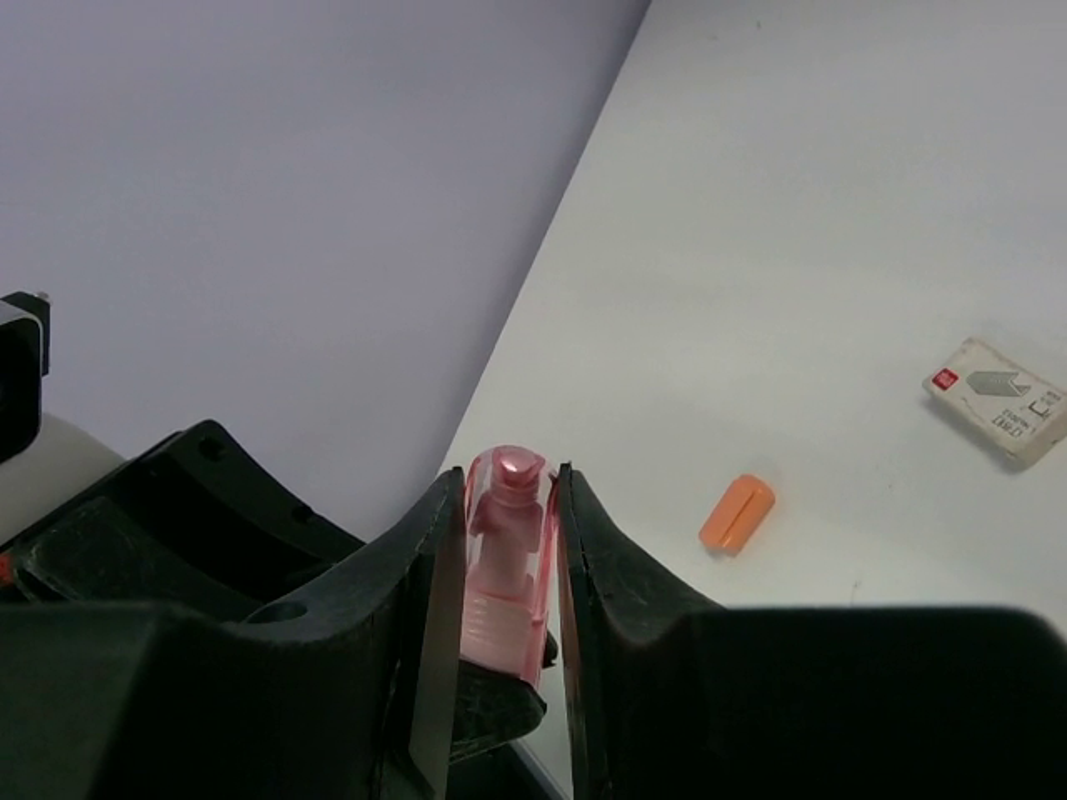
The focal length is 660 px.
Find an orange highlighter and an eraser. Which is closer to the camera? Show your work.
Orange highlighter: pixel (746, 500), depth ≈ 34.7 cm
Eraser: pixel (1009, 407), depth ≈ 26.5 cm
Comparison: 26.5 < 34.7
Answer: eraser
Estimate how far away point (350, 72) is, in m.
0.571
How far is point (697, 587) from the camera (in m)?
0.371
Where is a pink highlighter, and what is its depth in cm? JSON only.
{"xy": [509, 479], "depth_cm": 14.4}
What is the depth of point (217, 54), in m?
0.519
